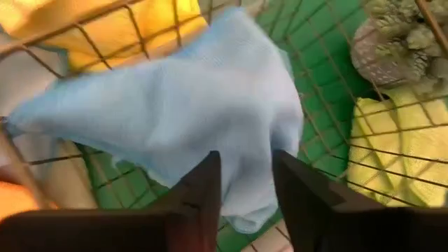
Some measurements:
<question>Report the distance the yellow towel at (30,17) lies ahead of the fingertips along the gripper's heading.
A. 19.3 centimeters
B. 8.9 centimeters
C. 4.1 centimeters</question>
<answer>B</answer>
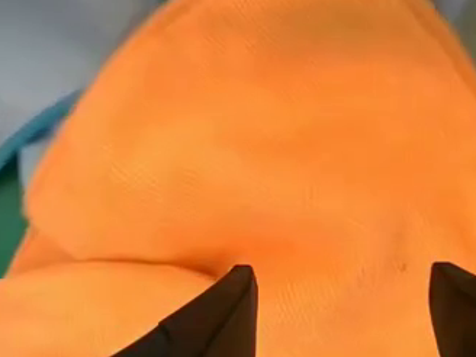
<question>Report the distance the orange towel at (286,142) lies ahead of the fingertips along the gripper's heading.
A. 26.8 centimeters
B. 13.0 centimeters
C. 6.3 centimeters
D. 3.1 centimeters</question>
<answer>C</answer>
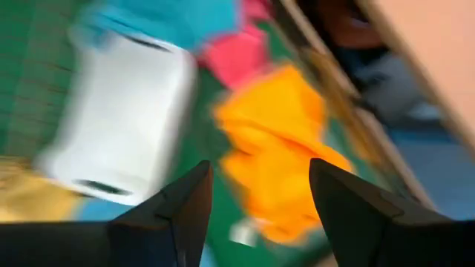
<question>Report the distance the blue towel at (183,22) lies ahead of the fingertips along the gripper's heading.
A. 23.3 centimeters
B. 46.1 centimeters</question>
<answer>A</answer>
